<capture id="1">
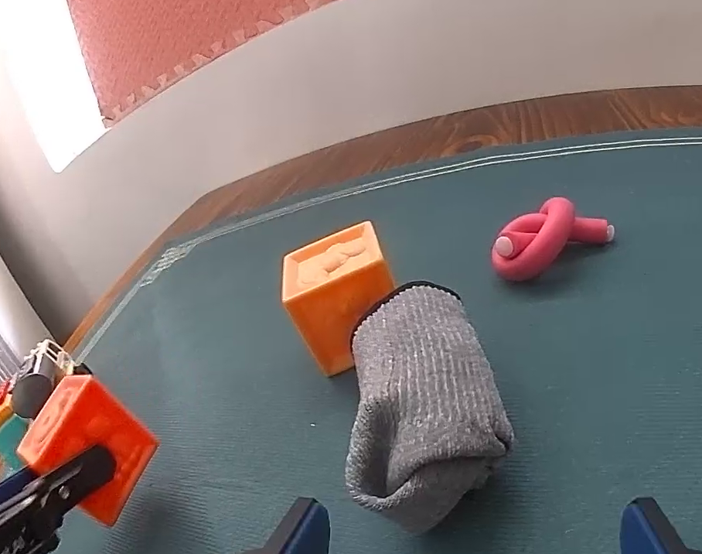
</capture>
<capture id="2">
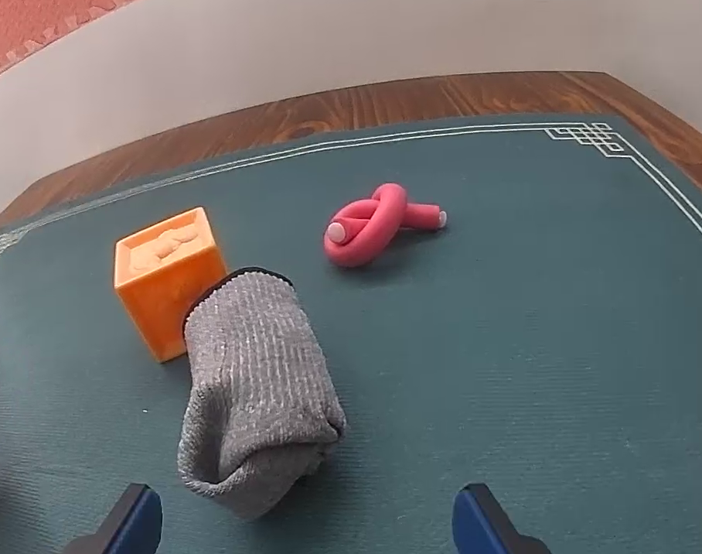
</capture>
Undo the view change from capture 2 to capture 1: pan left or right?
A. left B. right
B.
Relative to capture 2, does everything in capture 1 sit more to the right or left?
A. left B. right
B.
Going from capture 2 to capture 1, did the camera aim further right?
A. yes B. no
B.
